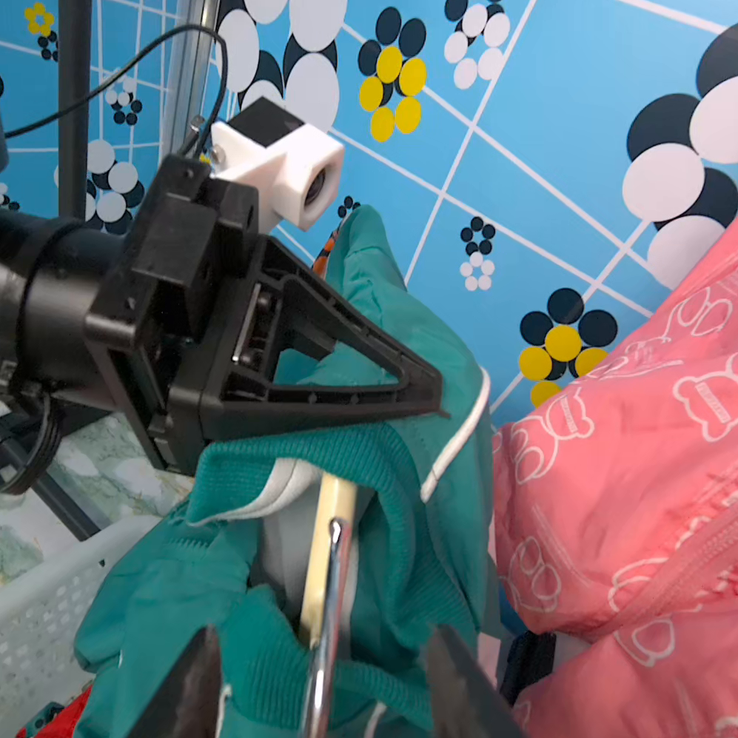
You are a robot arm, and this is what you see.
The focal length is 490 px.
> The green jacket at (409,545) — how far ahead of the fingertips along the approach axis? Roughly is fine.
Roughly 5 centimetres.
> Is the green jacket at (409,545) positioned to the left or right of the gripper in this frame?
Right.
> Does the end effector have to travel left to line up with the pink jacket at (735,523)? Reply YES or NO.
NO.
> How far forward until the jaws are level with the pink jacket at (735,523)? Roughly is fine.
Roughly 11 centimetres.
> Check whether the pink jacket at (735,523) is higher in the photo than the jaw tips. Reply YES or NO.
YES.
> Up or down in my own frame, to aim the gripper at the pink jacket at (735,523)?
Down.
